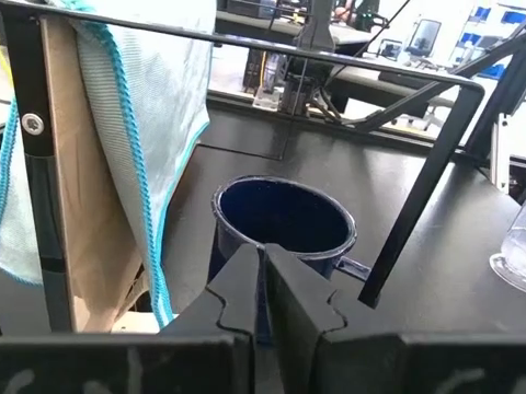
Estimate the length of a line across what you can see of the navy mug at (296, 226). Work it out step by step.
Actual size ≈ 9.6 cm
Edge pixels: (214, 229), (354, 225)
Size in pixels = sqrt((354 - 214)^2 + (229 - 225)^2) = 140 px
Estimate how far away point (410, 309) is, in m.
0.314
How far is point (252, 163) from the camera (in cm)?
51.7
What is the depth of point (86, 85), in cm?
13.3
